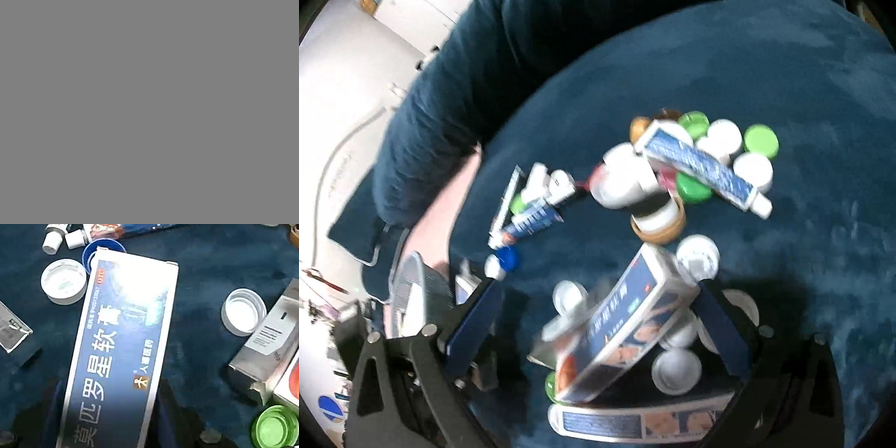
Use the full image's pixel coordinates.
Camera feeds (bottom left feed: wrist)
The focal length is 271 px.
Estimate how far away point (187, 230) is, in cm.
20.2
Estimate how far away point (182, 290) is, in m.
0.181
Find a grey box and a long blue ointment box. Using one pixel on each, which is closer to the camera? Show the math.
Grey box: at (275, 343), depth ≈ 13.8 cm
Long blue ointment box: at (112, 378), depth ≈ 10.0 cm
Depths: 10.0 < 13.8
Closer to the camera: long blue ointment box
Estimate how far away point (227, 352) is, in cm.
16.3
